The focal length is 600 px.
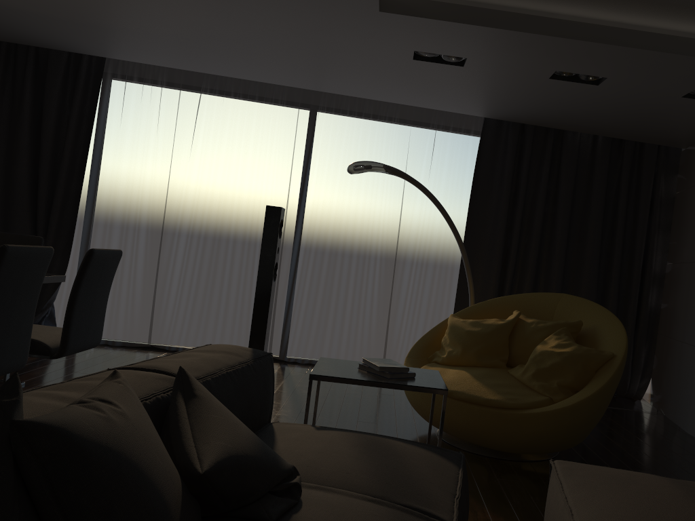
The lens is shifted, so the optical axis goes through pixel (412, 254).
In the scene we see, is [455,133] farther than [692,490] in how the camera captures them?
Yes

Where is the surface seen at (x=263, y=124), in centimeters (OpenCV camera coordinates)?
(-141, -123, 565)

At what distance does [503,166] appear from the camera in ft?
18.5

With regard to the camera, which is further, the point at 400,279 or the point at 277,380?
the point at 400,279

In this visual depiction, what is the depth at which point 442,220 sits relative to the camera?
5.88 meters

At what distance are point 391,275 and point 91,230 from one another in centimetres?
279

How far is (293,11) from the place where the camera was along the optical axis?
11.7ft

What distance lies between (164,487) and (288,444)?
34.7 inches

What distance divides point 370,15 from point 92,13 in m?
2.00

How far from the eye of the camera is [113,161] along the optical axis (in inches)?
217

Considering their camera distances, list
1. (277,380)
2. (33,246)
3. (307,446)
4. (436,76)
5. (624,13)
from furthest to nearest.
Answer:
(277,380), (436,76), (624,13), (33,246), (307,446)

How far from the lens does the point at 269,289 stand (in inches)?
108

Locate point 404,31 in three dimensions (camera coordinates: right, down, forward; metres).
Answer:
(-0.05, -1.37, 3.68)

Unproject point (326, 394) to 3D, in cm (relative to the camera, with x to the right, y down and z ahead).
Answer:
(-67, 109, 463)

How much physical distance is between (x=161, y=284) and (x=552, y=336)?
12.0ft

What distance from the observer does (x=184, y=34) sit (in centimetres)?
422

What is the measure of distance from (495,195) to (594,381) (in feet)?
8.50

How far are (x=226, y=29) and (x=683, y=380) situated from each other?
449 cm

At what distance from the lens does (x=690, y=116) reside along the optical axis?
4.68 meters

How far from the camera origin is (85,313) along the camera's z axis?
10.2 ft

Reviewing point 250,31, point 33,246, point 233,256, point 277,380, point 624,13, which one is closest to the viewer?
point 33,246

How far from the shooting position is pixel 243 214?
5.65 m

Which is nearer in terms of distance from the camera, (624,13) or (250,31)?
(624,13)
